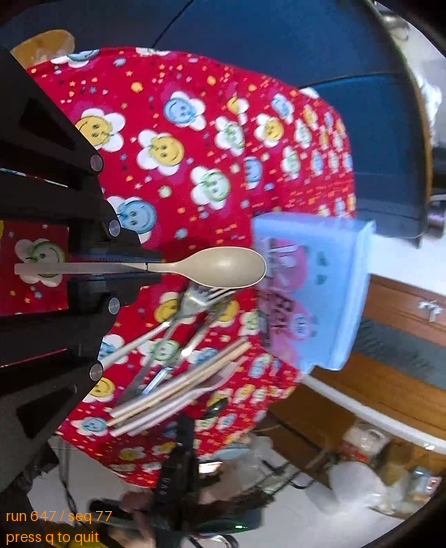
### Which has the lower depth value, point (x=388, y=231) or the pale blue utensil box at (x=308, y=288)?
the pale blue utensil box at (x=308, y=288)

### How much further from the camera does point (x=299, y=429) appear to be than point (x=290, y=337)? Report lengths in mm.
689 millimeters

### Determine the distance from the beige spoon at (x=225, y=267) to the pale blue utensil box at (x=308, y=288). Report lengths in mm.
90 millimeters

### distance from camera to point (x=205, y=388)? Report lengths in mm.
206 millimeters

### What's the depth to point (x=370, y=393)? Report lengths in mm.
948 millimeters

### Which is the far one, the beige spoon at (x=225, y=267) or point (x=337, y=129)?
point (x=337, y=129)

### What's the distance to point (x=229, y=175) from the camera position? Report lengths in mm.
182 millimeters

